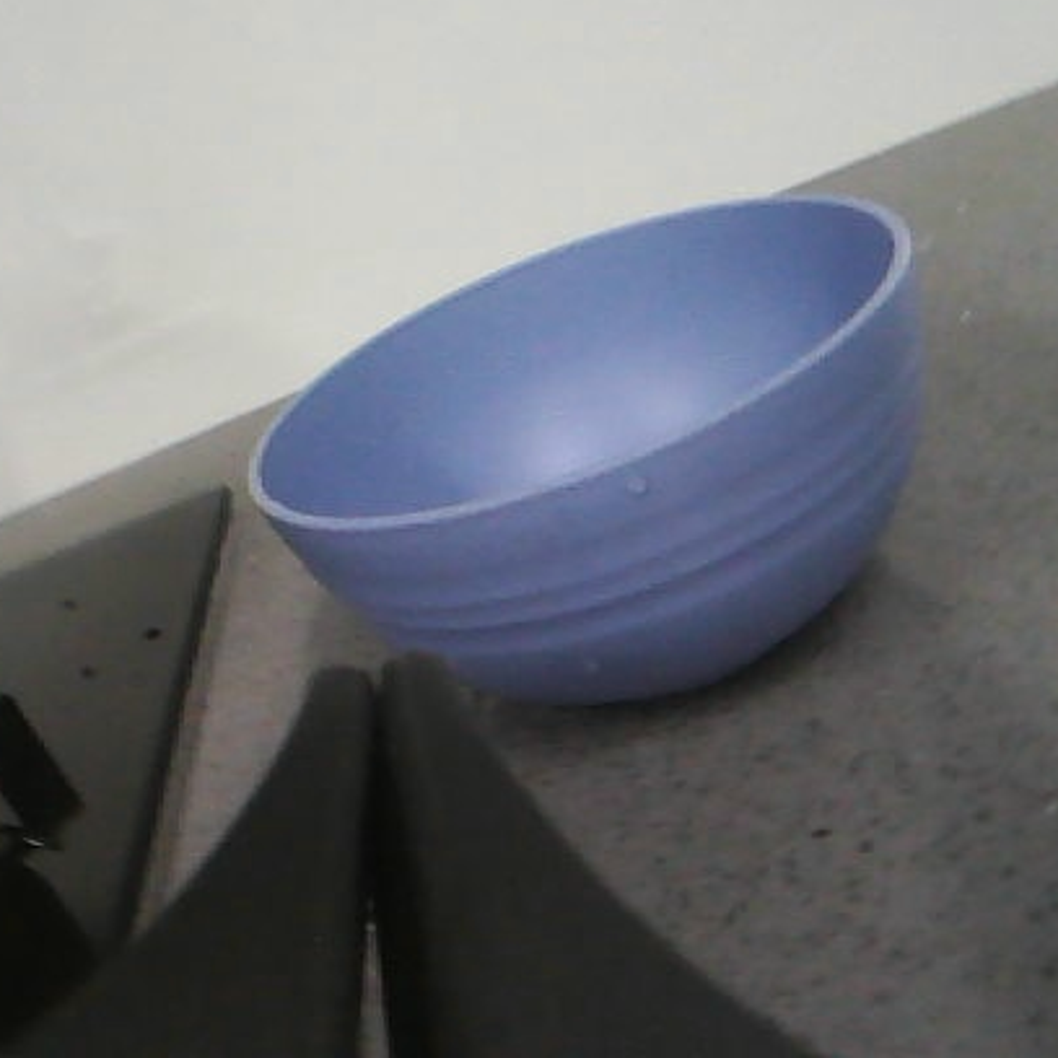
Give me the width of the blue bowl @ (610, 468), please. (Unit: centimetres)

12.2 centimetres.

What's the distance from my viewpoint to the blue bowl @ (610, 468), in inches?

8.2 inches.

